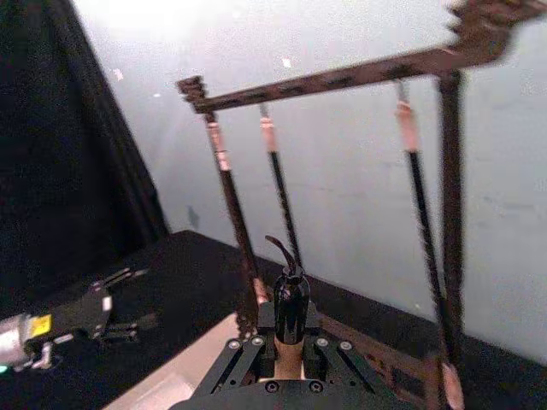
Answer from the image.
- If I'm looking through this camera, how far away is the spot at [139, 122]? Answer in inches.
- Estimated at 35.6 inches.
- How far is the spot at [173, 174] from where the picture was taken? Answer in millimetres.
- Roughly 887 millimetres from the viewpoint.
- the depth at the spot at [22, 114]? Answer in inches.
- It's 33.2 inches away.
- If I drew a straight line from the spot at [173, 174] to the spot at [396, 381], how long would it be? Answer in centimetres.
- Around 73.2 centimetres, point to point.
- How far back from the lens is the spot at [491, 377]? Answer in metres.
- Looks like 0.353 metres.
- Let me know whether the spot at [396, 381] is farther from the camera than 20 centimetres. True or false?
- True.
